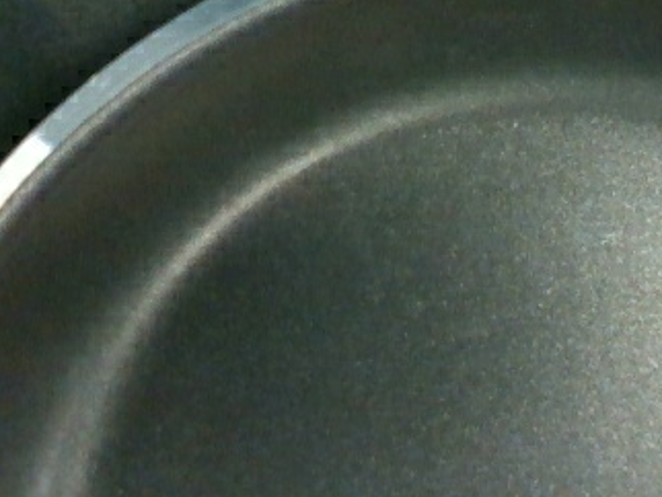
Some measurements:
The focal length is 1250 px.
I'd like the distance from the camera to pixel 194,243. Reply in plain English. -> Estimated at 227 millimeters.
In this photo, does pixel 112,407 lie less than 500 millimeters from the point the shot was taken from? Reply YES or NO. -> YES
Let me know the depth of pixel 549,483. Reply in plain English. -> Somewhere near 228 millimeters.
So how far away from us is pixel 473,226 in this picture? Reply in plain English. -> It's roughly 226 millimeters from the lens.
